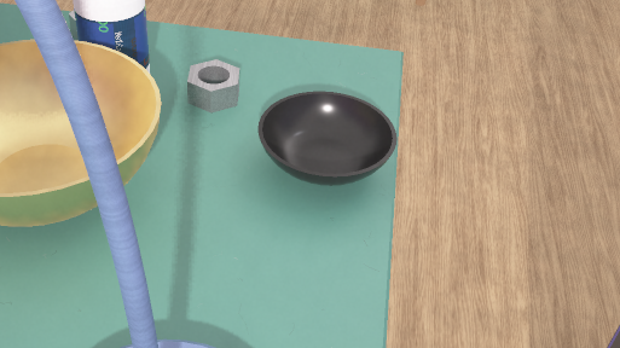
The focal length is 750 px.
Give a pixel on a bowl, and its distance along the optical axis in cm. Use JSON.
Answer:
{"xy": [326, 137], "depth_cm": 55.0}

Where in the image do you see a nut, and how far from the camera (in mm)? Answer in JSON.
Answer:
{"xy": [213, 93], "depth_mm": 557}

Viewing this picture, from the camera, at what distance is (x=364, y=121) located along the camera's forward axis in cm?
54.7

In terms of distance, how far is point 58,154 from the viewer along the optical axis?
0.512 metres

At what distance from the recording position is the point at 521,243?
1.467m

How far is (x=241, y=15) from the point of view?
2.051 m

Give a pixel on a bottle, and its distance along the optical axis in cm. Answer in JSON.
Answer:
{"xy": [111, 1], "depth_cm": 52.5}

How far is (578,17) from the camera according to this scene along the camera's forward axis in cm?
217.0

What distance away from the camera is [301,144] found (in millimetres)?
541

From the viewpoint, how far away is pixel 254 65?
24.49 inches

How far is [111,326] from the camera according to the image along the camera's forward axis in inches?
16.21
